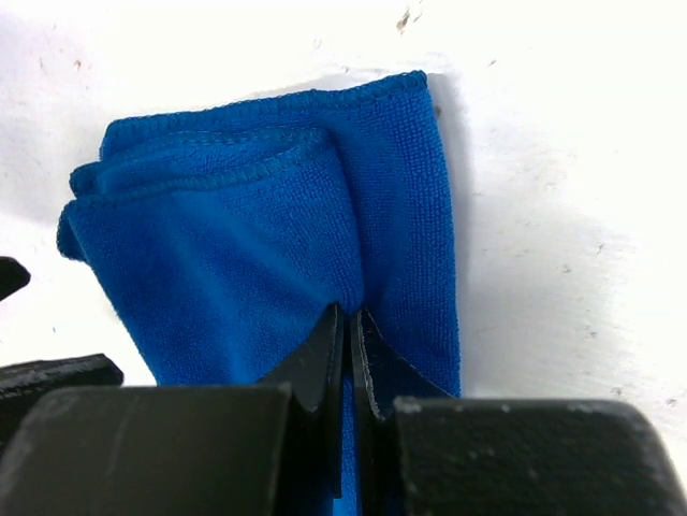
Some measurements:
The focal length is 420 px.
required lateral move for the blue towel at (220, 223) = Left
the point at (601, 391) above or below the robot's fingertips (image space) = Below
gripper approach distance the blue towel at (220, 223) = 22 millimetres
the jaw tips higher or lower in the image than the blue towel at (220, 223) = Lower
